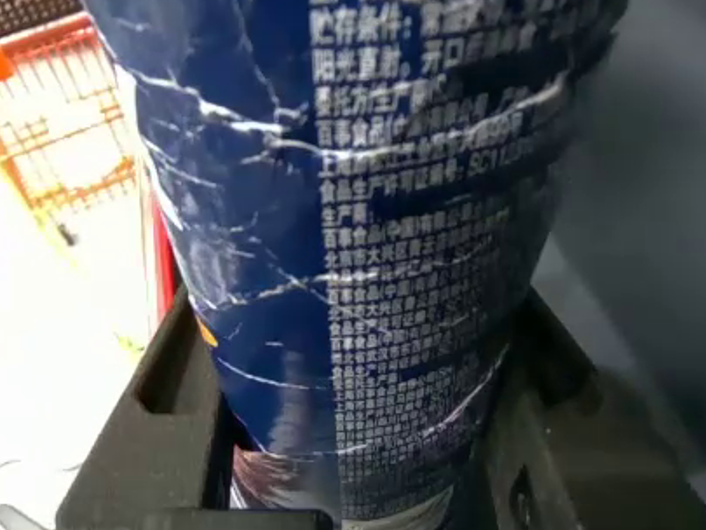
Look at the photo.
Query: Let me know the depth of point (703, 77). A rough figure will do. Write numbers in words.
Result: thirty centimetres
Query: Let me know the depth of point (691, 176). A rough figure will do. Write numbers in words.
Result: twenty-five centimetres
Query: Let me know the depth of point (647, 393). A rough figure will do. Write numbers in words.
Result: nineteen centimetres
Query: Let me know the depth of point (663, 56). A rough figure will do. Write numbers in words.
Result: thirty-one centimetres
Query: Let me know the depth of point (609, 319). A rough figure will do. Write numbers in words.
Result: twenty-one centimetres
